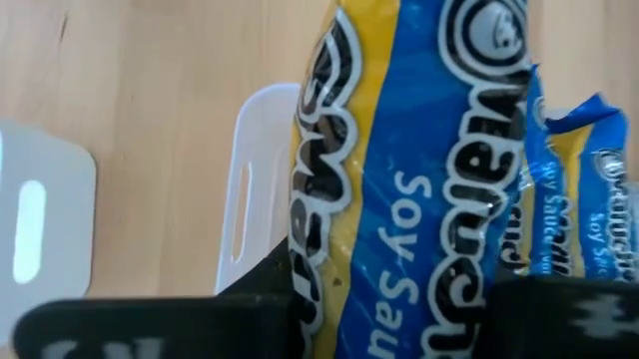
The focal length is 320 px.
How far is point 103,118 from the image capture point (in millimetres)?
247

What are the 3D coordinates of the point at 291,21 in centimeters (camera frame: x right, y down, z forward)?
(-2.1, -12.3, 25.1)

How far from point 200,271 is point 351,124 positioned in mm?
209

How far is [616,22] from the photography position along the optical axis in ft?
0.804

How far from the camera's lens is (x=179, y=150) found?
0.799 feet

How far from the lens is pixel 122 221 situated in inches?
9.40

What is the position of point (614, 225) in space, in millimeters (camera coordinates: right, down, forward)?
(123, 19, 134)

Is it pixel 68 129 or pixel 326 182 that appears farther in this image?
pixel 68 129

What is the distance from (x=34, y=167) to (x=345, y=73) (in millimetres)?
281

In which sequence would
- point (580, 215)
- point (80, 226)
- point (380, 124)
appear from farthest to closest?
point (80, 226), point (580, 215), point (380, 124)

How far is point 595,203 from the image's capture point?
0.137 m

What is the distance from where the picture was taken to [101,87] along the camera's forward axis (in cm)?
24.9

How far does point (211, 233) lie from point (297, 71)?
137 millimetres

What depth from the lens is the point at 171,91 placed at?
0.248 metres

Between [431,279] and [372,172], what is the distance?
22 millimetres

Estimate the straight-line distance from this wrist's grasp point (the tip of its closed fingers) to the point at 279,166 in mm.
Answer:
141

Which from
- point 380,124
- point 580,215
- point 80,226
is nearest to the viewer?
point 380,124

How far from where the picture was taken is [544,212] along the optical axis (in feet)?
0.449

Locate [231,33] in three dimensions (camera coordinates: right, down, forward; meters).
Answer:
(-0.067, -0.114, 0.251)

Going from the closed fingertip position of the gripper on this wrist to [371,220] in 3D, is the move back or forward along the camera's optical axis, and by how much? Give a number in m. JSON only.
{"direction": "back", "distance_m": 0.049}

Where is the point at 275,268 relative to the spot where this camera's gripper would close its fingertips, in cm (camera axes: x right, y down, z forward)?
(-2.0, 0.1, -3.9)

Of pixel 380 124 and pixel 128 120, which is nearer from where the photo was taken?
pixel 380 124

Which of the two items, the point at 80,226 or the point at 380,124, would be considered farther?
the point at 80,226

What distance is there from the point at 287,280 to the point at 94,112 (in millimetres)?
256

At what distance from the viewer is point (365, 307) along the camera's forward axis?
6.0 cm

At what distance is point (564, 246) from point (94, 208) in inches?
11.37

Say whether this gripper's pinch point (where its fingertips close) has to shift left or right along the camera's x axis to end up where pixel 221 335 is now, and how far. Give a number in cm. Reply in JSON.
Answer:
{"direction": "left", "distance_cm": 2.1}
